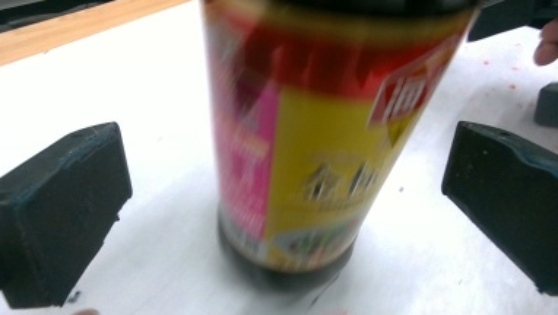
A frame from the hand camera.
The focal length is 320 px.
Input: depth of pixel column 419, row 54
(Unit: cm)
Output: The depth is 6.4 cm.
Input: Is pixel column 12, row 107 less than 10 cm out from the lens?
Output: no
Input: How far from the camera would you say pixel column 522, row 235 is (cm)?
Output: Roughly 6.8 cm.
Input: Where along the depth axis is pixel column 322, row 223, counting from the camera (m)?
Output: I'd estimate 0.100 m.
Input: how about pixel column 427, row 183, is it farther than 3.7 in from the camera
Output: yes
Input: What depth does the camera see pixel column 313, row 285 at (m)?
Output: About 0.138 m from the camera.
